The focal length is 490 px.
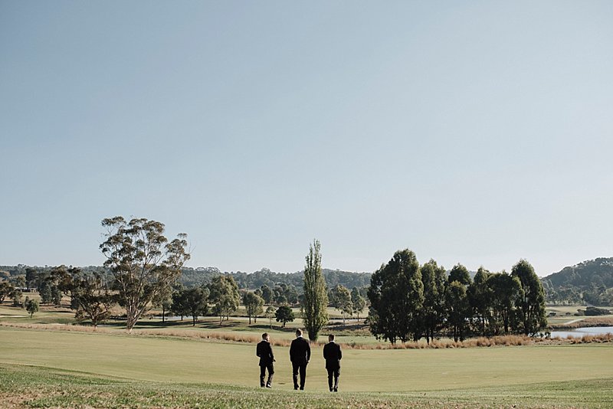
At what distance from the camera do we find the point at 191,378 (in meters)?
20.5

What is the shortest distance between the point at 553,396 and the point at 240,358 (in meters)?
19.0

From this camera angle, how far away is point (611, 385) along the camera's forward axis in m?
17.3

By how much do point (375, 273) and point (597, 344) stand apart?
3107 centimetres

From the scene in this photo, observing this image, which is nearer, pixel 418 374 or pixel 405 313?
pixel 418 374

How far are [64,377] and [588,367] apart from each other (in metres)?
24.6

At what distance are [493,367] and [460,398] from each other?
13422mm

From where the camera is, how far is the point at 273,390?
599 inches

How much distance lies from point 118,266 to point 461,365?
6093cm

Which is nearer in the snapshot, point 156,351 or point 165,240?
point 156,351

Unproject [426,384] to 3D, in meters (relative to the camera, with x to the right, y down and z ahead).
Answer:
(5.01, 7.51, 20.48)

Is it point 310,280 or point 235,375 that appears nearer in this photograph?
point 235,375

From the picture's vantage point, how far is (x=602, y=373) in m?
22.7

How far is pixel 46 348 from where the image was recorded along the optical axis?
29266 mm

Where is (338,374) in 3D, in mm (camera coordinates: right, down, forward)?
(1015, 5442, 15648)

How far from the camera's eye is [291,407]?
11094mm

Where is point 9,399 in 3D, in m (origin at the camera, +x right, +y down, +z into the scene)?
(-6.84, 4.49, 11.29)

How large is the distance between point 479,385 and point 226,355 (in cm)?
1641

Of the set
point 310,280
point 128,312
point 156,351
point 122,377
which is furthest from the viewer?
point 128,312

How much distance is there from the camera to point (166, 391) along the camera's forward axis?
43.4 feet

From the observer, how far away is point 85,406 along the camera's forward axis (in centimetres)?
1057

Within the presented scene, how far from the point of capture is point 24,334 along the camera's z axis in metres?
38.6

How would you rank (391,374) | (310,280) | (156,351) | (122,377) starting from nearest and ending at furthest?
(122,377) → (391,374) → (156,351) → (310,280)
